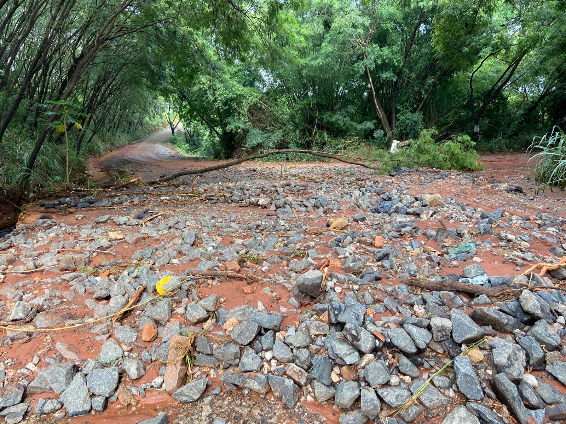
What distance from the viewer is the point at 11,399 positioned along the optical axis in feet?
4.21

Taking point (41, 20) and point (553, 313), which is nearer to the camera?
point (553, 313)

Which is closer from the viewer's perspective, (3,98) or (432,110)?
(3,98)

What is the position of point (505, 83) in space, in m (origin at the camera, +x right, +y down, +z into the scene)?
(8.02, -4.62, 10.70)

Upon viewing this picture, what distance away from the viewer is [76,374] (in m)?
1.39

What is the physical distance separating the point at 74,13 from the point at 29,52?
1.32 m

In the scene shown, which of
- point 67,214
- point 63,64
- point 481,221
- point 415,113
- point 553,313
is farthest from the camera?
point 415,113

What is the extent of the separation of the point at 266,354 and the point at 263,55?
5296 mm

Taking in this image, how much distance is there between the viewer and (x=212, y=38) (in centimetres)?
512

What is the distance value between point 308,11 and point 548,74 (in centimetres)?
851

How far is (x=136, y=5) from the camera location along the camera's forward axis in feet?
15.8

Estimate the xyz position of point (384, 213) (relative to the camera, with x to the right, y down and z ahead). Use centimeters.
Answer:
(125, 2, 367)

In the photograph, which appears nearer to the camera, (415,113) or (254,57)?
(254,57)

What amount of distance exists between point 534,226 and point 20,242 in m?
4.86

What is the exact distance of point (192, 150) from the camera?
68.3ft

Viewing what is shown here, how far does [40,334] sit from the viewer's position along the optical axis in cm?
163

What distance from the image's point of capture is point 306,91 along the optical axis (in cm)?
1153

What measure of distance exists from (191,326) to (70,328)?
665 millimetres

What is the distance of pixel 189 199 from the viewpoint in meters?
4.38

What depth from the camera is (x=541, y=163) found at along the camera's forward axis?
4477 millimetres

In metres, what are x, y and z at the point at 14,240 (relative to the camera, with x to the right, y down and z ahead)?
(-2.51, 0.27, 2.78)

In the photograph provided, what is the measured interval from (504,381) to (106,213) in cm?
402

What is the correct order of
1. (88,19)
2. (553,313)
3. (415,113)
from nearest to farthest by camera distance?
1. (553,313)
2. (88,19)
3. (415,113)
